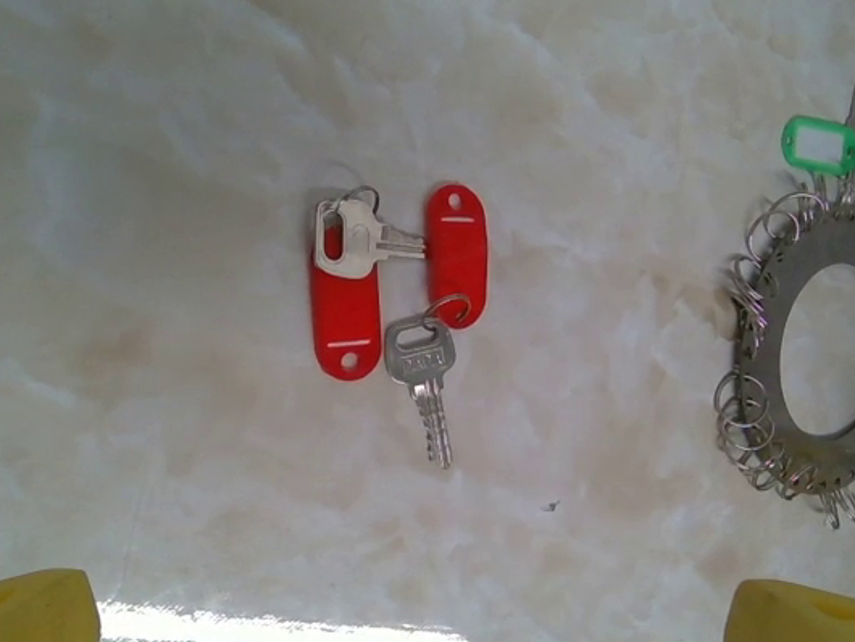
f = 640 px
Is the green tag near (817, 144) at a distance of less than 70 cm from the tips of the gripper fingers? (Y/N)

Y

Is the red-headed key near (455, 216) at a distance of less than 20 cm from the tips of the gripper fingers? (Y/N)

Y

